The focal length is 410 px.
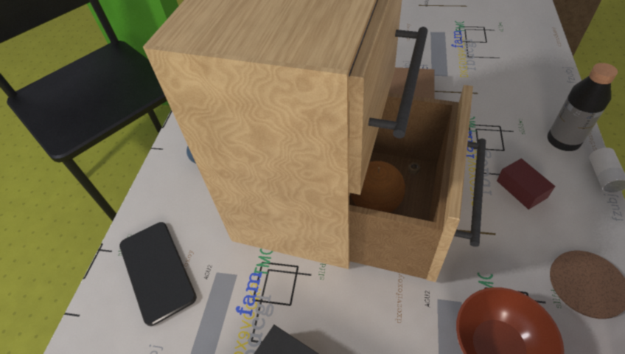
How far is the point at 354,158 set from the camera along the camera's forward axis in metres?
0.39

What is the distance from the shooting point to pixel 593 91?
0.58 metres

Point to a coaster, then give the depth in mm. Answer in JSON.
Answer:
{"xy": [589, 284], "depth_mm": 528}

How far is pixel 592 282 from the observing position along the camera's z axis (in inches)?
20.81

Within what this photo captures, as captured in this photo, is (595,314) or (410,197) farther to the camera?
(410,197)

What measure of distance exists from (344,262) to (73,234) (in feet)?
4.56

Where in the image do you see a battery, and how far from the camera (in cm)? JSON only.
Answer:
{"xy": [608, 169], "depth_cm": 60.3}

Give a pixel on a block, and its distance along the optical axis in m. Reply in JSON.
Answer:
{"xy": [525, 184], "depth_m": 0.598}

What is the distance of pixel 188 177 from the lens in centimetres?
69.0

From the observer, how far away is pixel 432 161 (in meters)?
0.66

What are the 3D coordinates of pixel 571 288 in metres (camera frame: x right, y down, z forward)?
(0.329, 0.142, 0.526)

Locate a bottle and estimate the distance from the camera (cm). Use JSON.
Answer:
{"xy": [582, 108], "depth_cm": 60.2}

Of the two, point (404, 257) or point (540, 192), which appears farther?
point (540, 192)

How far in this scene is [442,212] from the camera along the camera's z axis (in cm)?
46.2

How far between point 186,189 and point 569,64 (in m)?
0.75

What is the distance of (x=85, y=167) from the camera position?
1.78 metres

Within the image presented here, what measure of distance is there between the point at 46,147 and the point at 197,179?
78.9 centimetres

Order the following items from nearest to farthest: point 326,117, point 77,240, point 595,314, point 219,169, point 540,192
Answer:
point 326,117 < point 219,169 < point 595,314 < point 540,192 < point 77,240

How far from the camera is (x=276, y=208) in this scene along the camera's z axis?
0.49 metres

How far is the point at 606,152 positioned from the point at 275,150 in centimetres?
52.0

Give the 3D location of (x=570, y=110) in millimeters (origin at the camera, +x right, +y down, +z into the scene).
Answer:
(385, -98, 618)
